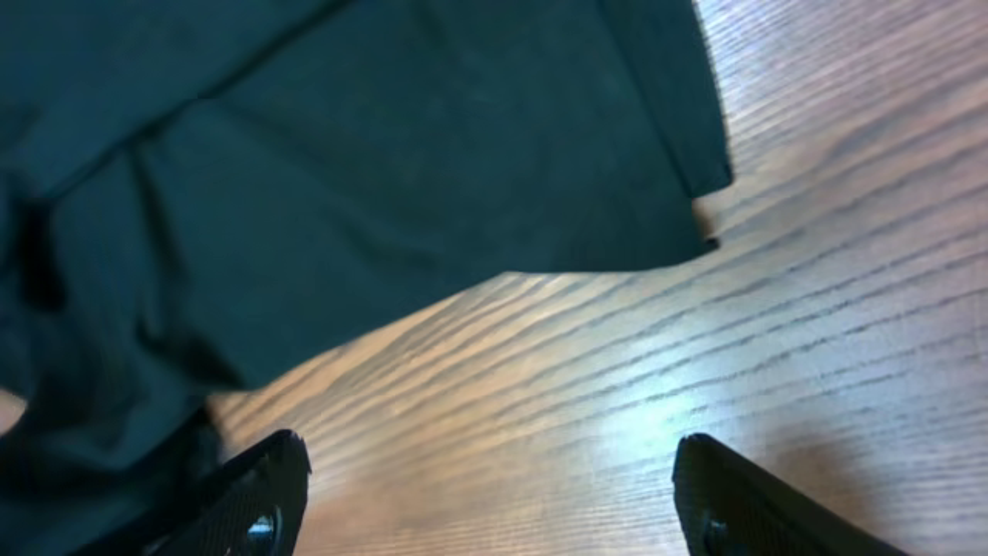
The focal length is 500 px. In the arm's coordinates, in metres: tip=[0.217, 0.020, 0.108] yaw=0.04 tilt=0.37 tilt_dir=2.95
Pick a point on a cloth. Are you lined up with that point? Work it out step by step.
Cloth: pixel (294, 162)
Going straight down, the gripper lands at: (595, 270)
Error right in the picture ≈ -0.147 m
Error up in the picture ≈ 0.036 m
Picture right, in the arm's axes = (cos(yaw), sin(yaw)) = (cos(0.04), sin(0.04)) = (0.999, 0.040)
Picture up, in the arm's axes = (-sin(yaw), cos(yaw)) = (-0.040, 0.999)
Move = error right * picture right + error up * picture up = -0.147 * (0.999, 0.040) + 0.036 * (-0.040, 0.999) = (-0.148, 0.030) m
Target = tip + move = (0.217, 0.020) + (-0.148, 0.030) = (0.069, 0.050) m
Length of the move = sqrt((-0.148)^2 + 0.030^2) = 0.151 m
Lined up (within 0.02 m)? 0.151 >= 0.02, so no
